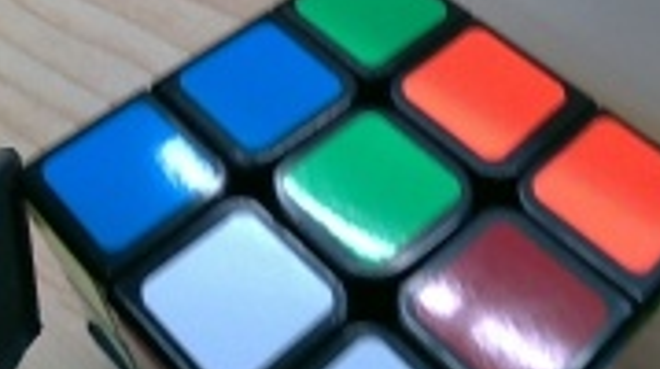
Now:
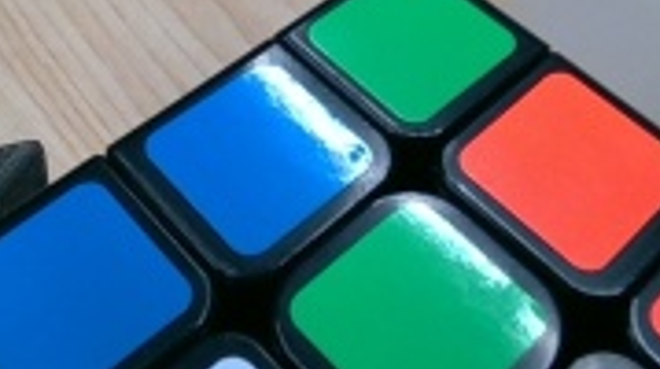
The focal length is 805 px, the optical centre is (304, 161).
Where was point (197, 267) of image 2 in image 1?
moved
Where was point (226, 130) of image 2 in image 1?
moved
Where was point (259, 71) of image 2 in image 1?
moved
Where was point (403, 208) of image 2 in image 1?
moved
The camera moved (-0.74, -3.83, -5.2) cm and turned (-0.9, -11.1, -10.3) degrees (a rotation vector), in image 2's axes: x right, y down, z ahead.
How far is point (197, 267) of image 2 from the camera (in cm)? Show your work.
In image 1: it moved, so can't triangulate
Estimated depth: about 7.0 cm
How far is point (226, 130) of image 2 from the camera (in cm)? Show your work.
In image 1: it moved, so can't triangulate
Estimated depth: about 7.6 cm
